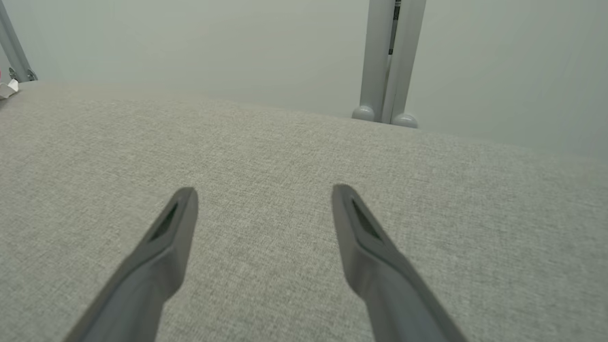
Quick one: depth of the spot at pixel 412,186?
211 mm
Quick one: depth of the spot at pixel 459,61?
507 mm
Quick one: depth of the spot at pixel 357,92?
600 mm
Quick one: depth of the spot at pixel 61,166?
221 mm
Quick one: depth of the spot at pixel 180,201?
94 mm
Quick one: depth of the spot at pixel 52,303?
133 mm
